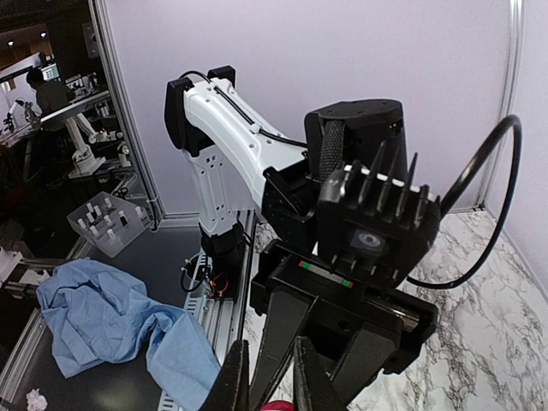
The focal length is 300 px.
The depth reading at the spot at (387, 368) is 14 centimetres.
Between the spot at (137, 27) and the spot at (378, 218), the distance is 73 centimetres.
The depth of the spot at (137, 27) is 57 centimetres.
